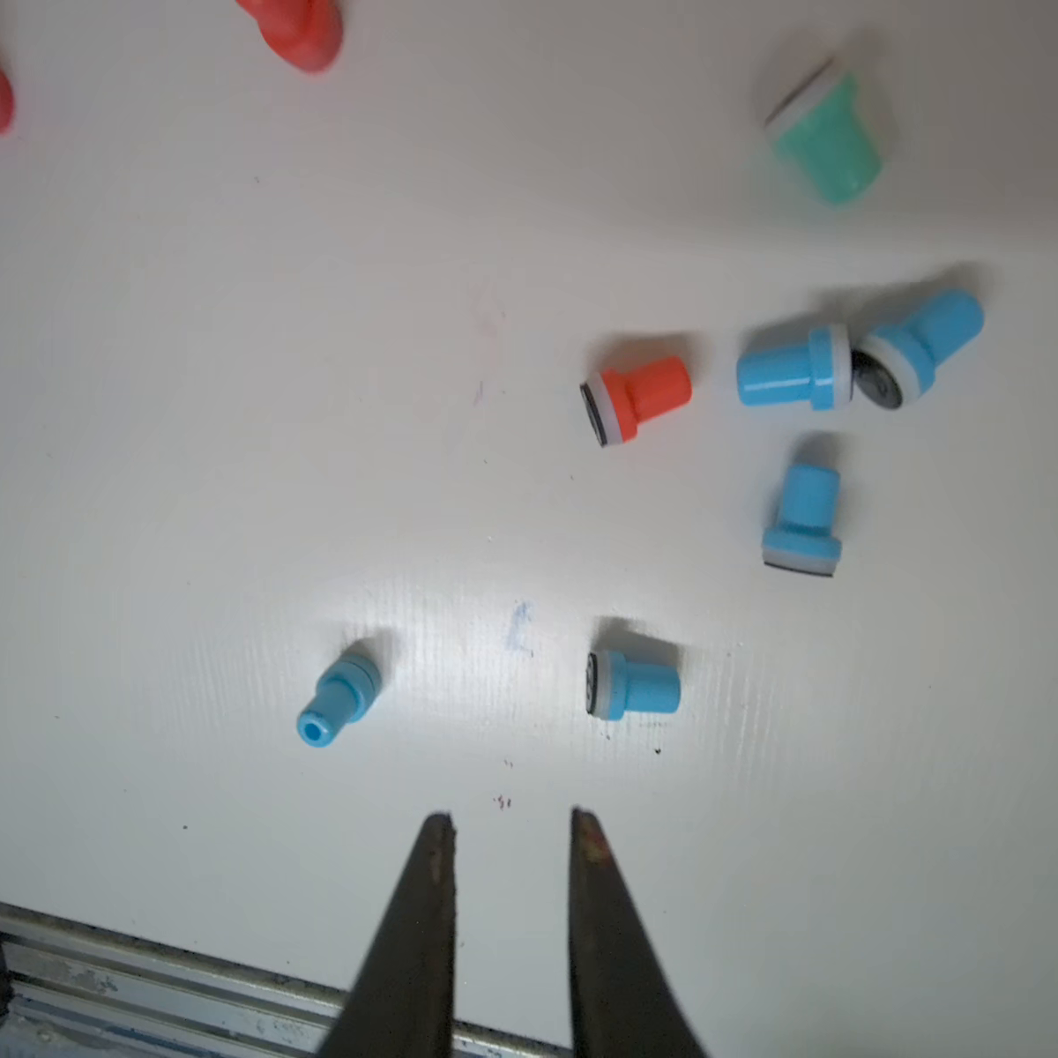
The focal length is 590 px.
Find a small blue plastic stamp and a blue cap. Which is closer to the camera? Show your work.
Small blue plastic stamp: at (347, 689), depth ≈ 26.8 cm
Blue cap: at (800, 545), depth ≈ 20.8 cm
Depths: 20.8 < 26.8
Answer: blue cap
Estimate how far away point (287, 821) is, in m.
0.312
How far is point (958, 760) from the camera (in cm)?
24.0
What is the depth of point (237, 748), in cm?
30.7
